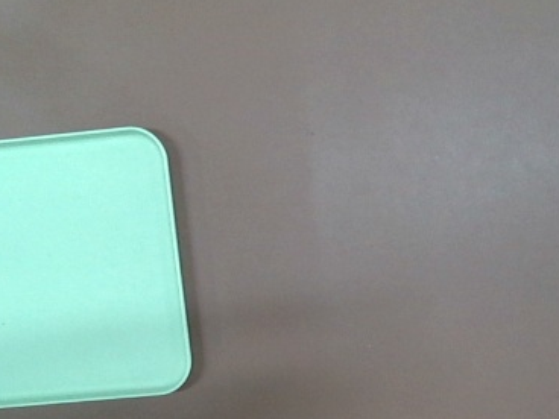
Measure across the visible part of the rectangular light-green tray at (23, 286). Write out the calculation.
Actual span ≈ 26.7 cm
Edge pixels: (6, 140), (28, 403)
Span in pixels = √((28 − 6)² + (403 − 140)²) = 264 px
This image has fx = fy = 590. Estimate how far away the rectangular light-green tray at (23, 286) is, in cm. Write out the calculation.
Distance = focal length × actual span ÷ span in pixels = 590 × 26.7 ÷ 264 = 59.7 cm
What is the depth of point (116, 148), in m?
0.57
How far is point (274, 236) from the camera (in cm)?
58.1
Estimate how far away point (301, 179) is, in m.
0.57
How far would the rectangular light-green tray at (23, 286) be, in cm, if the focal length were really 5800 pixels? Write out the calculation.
Distance = focal length × actual span ÷ span in pixels = 5800 × 26.7 ÷ 264 = 586.6 cm
